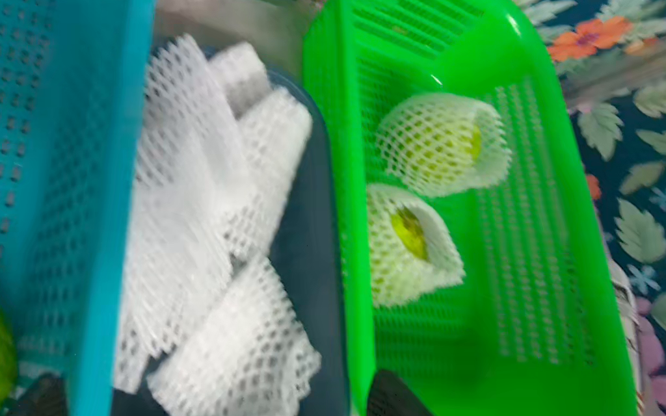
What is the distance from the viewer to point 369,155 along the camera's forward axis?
423 mm

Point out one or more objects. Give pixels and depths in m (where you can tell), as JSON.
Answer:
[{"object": "dark tray", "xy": [326, 226], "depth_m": 0.293}, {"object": "foam nets", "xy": [202, 226]}]

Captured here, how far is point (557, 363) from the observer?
0.422 metres

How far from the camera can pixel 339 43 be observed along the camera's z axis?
11.80 inches

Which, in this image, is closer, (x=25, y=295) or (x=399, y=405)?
(x=399, y=405)

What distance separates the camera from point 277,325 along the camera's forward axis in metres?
0.292

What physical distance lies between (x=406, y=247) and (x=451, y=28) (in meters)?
0.257

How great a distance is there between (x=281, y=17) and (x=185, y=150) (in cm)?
22.2

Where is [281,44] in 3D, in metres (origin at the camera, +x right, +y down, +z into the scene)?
(-0.049, -0.142, 0.390)

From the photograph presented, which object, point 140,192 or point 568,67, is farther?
point 568,67

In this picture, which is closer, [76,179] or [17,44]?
[76,179]

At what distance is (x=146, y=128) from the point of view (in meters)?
0.218

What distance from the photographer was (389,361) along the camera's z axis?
0.386 metres

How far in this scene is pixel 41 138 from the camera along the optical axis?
0.236 metres

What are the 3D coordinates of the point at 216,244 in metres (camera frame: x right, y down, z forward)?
(-0.068, 0.020, 0.249)

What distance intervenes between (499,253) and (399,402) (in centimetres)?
39.9

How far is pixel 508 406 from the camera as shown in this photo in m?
0.417

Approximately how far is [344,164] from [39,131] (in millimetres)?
193
